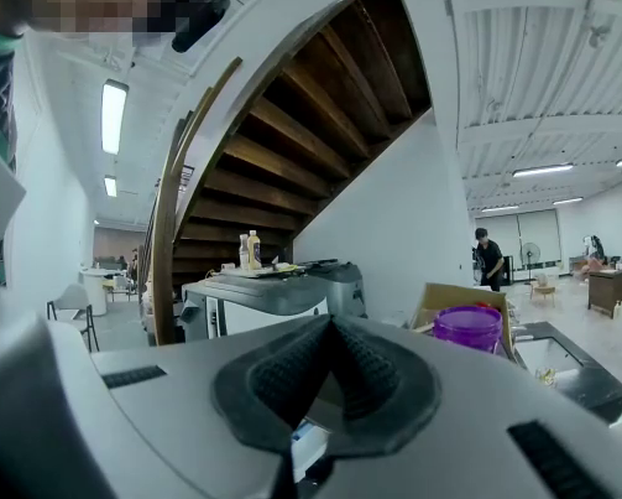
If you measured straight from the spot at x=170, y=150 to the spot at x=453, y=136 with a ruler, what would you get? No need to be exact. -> 112 in
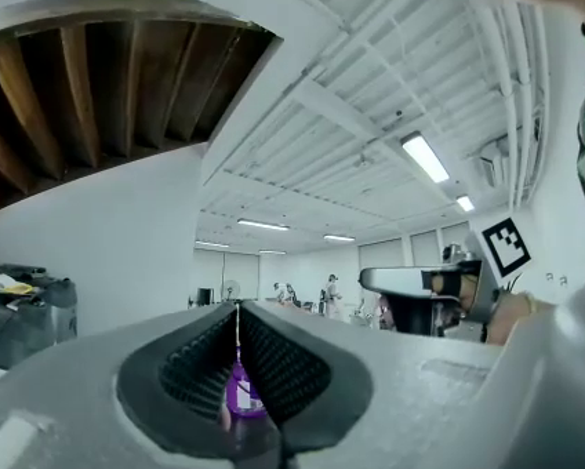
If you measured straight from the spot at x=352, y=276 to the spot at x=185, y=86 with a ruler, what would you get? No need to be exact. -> 258 in
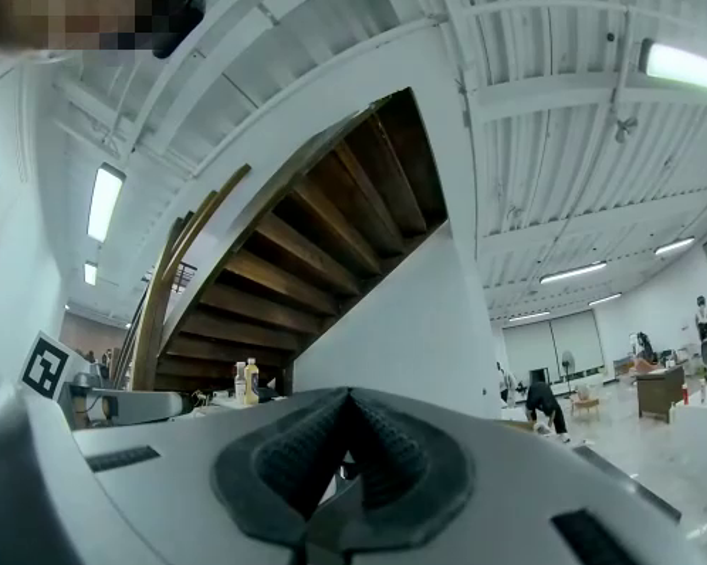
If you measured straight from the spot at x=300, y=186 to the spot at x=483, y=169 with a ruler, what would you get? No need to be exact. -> 46 in
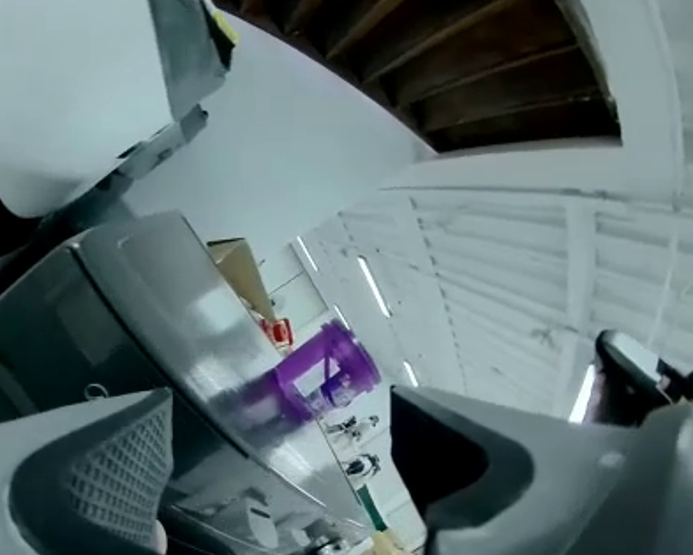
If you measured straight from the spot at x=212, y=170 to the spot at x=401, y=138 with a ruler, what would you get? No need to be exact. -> 52 in
